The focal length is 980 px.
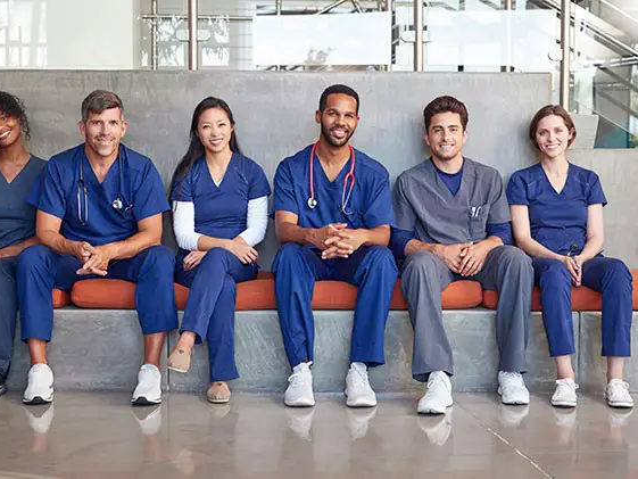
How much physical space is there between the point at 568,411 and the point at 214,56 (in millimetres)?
2353

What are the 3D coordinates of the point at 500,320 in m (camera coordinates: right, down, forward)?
(0.67, 0.30, 3.60)

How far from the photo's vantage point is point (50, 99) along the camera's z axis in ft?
14.4

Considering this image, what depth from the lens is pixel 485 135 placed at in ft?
14.4

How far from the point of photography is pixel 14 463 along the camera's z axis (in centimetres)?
258

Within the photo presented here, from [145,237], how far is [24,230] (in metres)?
0.60

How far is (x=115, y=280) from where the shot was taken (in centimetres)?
371

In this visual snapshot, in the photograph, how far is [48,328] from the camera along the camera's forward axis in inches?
139

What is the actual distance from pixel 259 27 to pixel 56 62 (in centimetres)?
97

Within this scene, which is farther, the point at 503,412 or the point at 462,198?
the point at 462,198

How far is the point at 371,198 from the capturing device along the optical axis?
3.85 m

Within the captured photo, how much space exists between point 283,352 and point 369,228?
600mm

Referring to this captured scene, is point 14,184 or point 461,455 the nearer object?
point 461,455

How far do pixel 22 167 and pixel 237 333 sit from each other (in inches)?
47.2

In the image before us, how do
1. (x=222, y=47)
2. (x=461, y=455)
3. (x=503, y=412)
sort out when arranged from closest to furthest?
1. (x=461, y=455)
2. (x=503, y=412)
3. (x=222, y=47)

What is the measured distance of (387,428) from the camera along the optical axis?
10.1 ft

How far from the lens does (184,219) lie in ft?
12.7

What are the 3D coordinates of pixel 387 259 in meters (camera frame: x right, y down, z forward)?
(0.25, 0.07, 3.53)

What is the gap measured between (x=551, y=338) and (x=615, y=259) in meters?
0.40

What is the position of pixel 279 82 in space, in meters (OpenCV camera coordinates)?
(-0.18, -0.71, 4.42)

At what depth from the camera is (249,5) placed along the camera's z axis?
473cm

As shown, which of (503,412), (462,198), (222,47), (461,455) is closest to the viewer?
(461,455)
